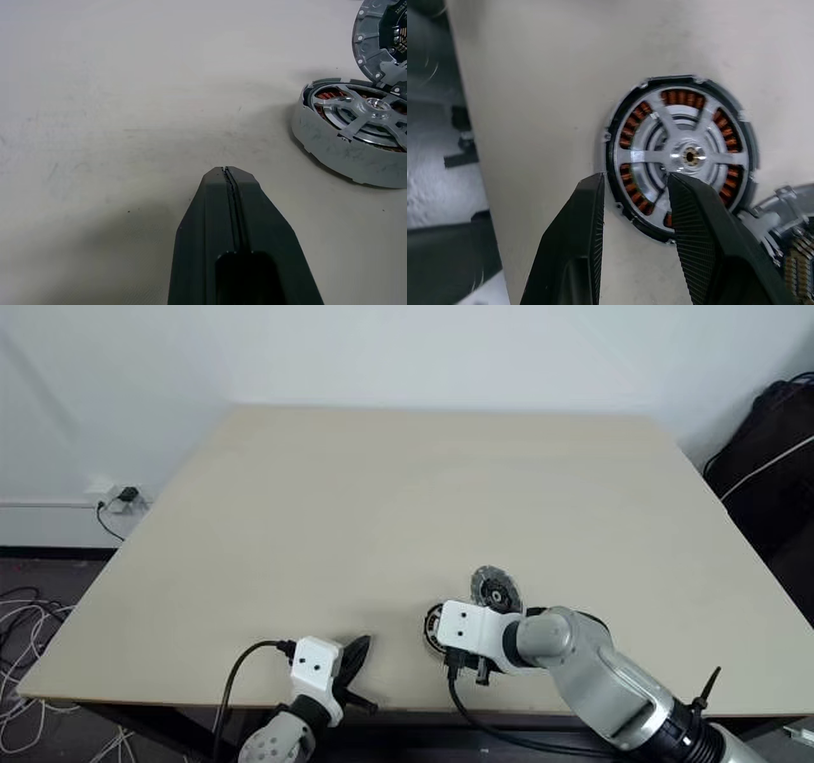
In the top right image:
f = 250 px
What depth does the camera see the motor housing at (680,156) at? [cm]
~13.2 cm
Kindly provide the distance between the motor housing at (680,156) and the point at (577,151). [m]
~0.057 m
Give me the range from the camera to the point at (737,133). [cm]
~14.3 cm
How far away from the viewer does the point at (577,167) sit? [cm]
~14.4 cm
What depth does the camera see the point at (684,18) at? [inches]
~6.8 in
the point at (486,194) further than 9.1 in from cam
no
